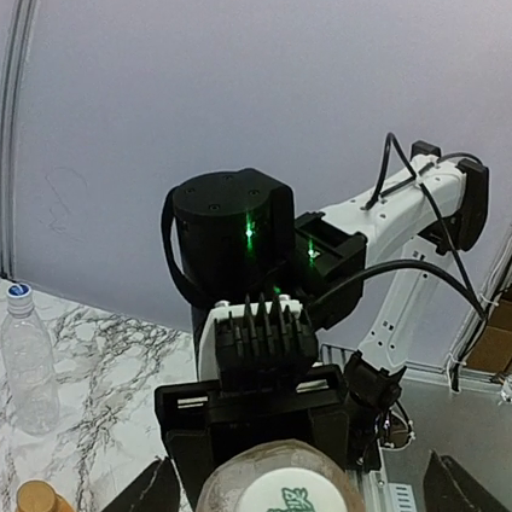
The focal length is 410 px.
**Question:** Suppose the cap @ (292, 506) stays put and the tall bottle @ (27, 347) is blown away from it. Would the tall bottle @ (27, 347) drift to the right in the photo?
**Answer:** no

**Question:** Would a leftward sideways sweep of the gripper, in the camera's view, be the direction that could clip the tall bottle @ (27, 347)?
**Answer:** yes

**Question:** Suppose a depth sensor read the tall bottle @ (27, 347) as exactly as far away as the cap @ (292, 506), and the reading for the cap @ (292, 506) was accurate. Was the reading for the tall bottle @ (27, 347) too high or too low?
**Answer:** too low

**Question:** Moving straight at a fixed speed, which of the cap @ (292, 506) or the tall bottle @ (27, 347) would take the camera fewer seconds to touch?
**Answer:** the cap

